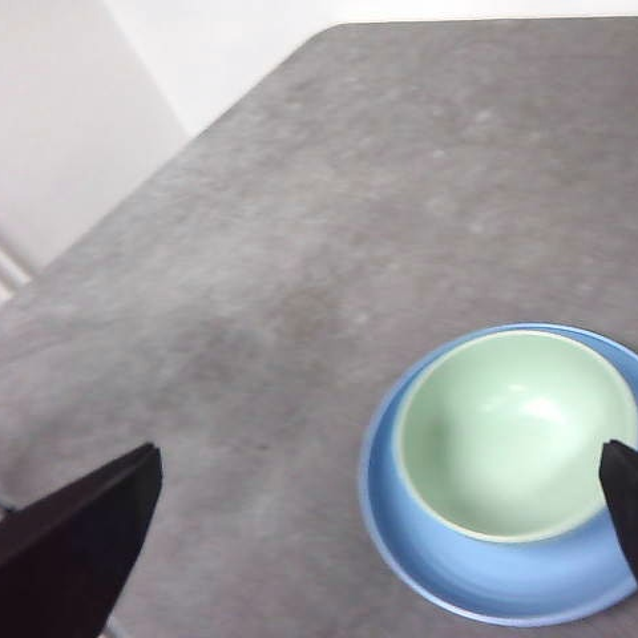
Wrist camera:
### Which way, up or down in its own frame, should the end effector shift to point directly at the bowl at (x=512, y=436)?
Down

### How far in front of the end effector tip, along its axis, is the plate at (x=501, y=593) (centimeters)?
Approx. 15.5 cm

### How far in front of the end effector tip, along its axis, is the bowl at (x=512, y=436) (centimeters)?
Approx. 23.9 cm

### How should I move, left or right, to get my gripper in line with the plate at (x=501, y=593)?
Right

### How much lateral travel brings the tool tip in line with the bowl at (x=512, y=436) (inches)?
3.4 in to the right

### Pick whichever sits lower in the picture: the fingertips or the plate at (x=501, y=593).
The plate at (x=501, y=593)

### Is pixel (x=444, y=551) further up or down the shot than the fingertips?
Down

